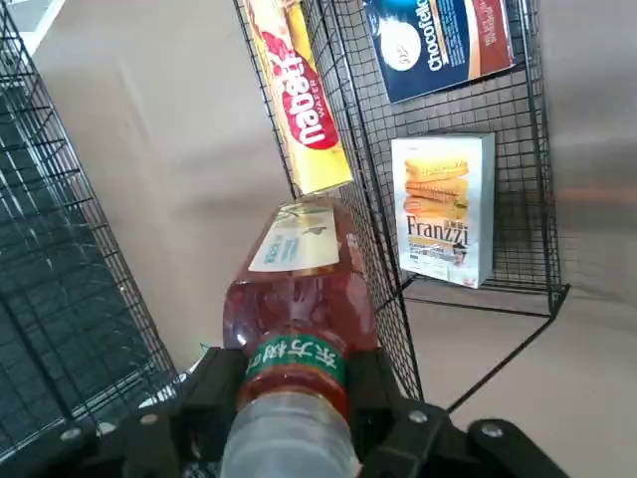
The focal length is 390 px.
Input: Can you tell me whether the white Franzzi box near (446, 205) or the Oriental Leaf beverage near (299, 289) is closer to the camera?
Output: Oriental Leaf beverage
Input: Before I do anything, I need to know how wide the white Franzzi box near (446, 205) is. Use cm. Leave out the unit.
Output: 10.2
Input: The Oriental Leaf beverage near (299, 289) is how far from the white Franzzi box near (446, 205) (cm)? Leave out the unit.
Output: 28.6
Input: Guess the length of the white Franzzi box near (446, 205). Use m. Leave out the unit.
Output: 0.158
